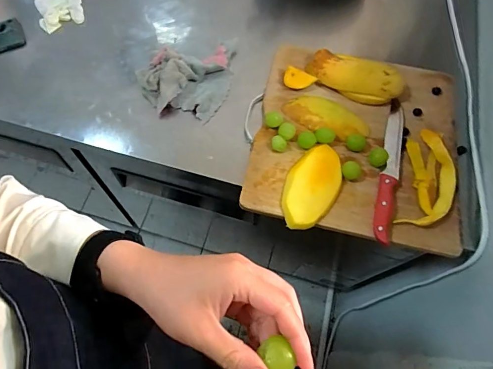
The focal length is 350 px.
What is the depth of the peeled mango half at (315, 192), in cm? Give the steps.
Endpoints: (334, 149), (287, 227)
Real size ≈ 14.3 cm
Size in pixels = sqrt((334 - 287)^2 + (227 - 149)^2) = 91 px
Distance = focal length * real size / size in pixels = 350 * 14.3 / 91 = 55.0 cm
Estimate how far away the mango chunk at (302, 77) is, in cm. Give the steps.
Endpoints: (287, 67), (316, 81)
Real size ≈ 6.0 cm
Size in pixels = sqrt((316 - 287)^2 + (81 - 67)^2) = 32 px
Distance = focal length * real size / size in pixels = 350 * 6.0 / 32 = 65.6 cm
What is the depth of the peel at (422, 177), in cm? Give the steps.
Endpoints: (434, 131), (419, 226)
Real size ≈ 15.6 cm
Size in pixels = sqrt((434 - 419)^2 + (226 - 131)^2) = 96 px
Distance = focal length * real size / size in pixels = 350 * 15.6 / 96 = 56.9 cm
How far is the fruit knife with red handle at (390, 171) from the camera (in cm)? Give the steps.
Endpoints: (400, 102), (379, 242)
Real size ≈ 23.0 cm
Size in pixels = sqrt((400 - 379)^2 + (242 - 102)^2) = 142 px
Distance = focal length * real size / size in pixels = 350 * 23.0 / 142 = 56.7 cm
